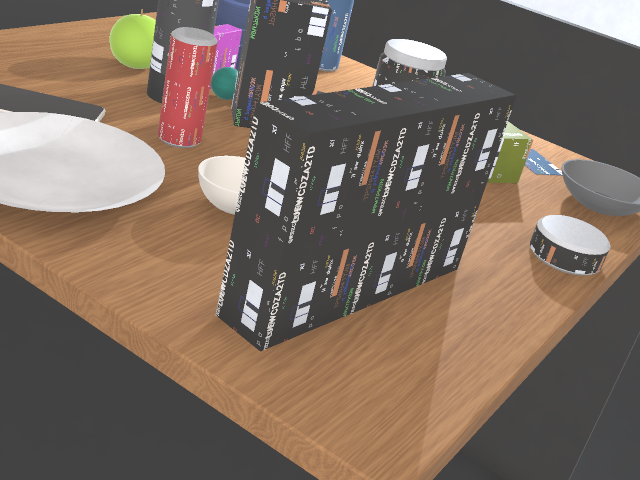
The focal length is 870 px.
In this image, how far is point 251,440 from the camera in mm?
1728

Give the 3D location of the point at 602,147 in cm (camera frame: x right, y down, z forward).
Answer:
(48.3, -15.8, 147.9)

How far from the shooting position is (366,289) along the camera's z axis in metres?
0.80

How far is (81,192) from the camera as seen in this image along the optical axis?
2.890 ft

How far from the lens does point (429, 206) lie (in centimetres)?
80.7

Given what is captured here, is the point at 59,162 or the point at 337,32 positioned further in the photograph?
the point at 337,32

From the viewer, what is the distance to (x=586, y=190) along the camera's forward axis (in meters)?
1.11

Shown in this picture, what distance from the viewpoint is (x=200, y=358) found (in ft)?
2.28

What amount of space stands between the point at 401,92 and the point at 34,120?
44.6 centimetres

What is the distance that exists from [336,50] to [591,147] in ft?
1.55

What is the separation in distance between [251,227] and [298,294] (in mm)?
71

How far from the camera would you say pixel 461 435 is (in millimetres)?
688

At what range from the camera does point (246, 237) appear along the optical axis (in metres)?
0.70

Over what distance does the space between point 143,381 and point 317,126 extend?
1286 millimetres

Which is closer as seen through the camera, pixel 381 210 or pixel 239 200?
pixel 239 200

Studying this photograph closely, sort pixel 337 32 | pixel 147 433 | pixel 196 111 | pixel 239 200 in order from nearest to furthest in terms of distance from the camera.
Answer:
1. pixel 239 200
2. pixel 196 111
3. pixel 337 32
4. pixel 147 433

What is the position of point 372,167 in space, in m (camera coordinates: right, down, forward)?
(0.043, -0.059, 0.706)
